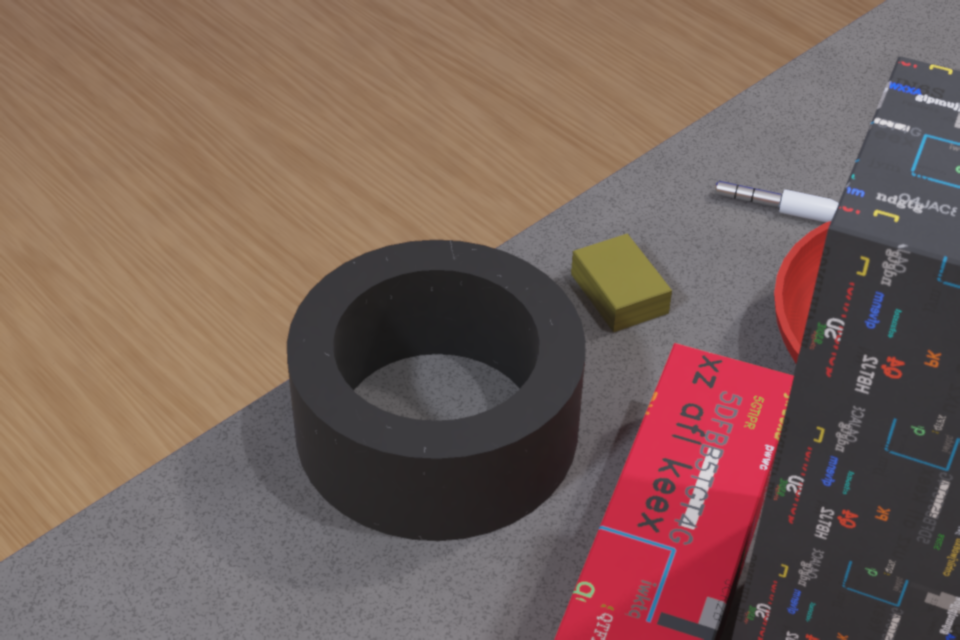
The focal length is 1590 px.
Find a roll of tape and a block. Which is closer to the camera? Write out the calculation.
Roll of tape: pixel (432, 457), depth ≈ 54.7 cm
Block: pixel (621, 282), depth ≈ 65.5 cm
Comparison: 54.7 < 65.5
Answer: roll of tape
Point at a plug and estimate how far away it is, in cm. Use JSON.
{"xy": [784, 201], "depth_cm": 70.0}
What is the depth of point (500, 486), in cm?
56.7
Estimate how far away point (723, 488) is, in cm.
55.1
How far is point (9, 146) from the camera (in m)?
2.118
